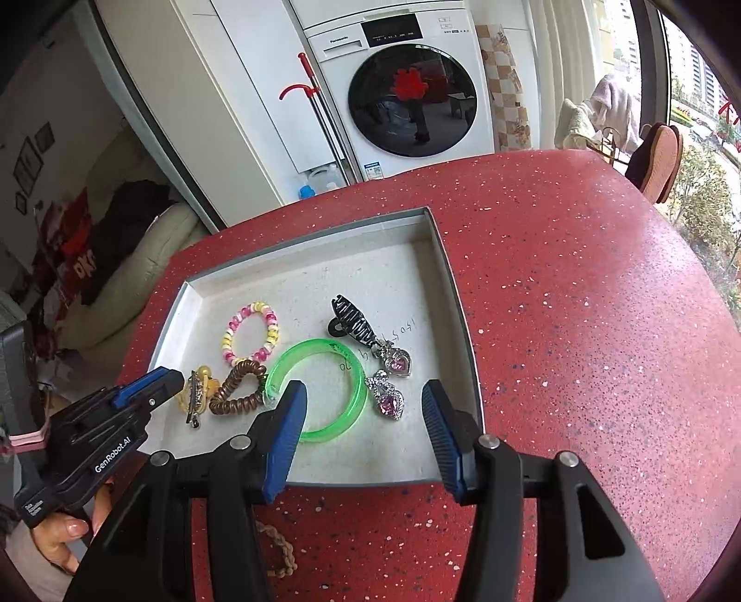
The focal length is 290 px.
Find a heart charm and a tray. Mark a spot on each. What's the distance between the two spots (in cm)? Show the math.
Heart charm: pixel (389, 400), depth ≈ 17.1 cm
Tray: pixel (389, 262), depth ≈ 25.1 cm
Offset across the image ≈ 10.0 cm
Depth offset = 25.1 − 17.1 = 8.0 cm
Total distance = √(offset across the image² + depth offset²) = √(10.0² + 8.0²) = 12.8 cm
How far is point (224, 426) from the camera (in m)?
0.203
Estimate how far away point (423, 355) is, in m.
0.188
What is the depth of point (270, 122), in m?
0.920
